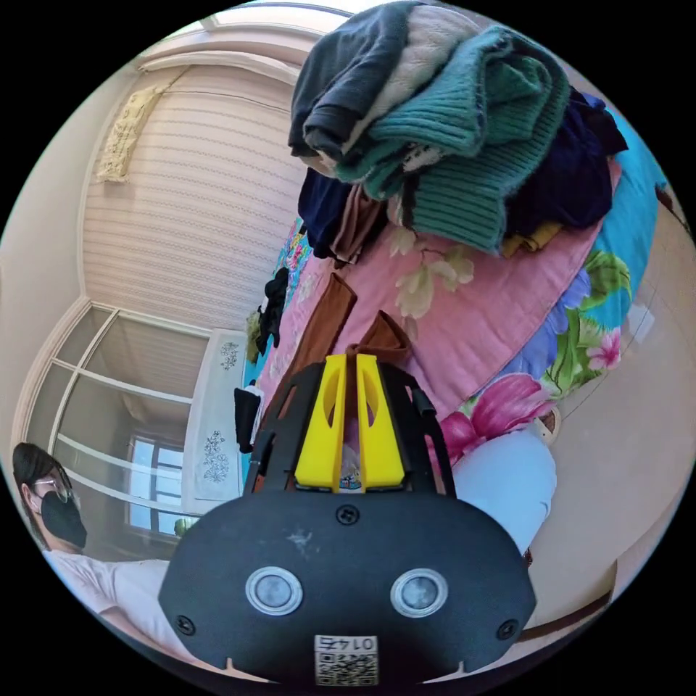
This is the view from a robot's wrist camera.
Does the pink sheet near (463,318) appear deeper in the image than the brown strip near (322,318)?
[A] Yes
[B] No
B
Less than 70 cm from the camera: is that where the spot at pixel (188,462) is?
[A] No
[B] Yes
A
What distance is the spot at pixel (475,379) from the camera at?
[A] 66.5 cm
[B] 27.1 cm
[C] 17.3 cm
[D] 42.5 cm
C
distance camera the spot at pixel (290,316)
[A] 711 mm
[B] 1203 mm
A
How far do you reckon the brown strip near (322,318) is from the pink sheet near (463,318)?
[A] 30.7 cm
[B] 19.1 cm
A
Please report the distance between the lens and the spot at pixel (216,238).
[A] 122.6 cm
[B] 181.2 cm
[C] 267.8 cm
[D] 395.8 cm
A
